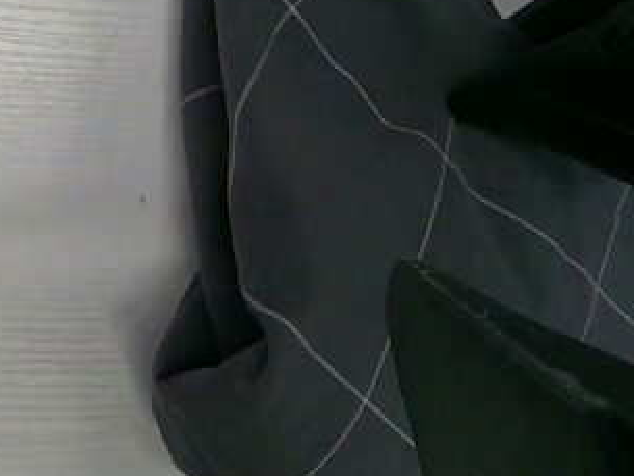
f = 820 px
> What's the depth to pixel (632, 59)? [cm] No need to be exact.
26
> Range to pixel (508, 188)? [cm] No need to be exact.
32
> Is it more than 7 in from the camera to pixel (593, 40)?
yes
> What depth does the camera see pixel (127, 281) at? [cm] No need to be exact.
29
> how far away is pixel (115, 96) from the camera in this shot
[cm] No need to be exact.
28
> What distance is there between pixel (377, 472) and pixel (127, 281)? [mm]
106
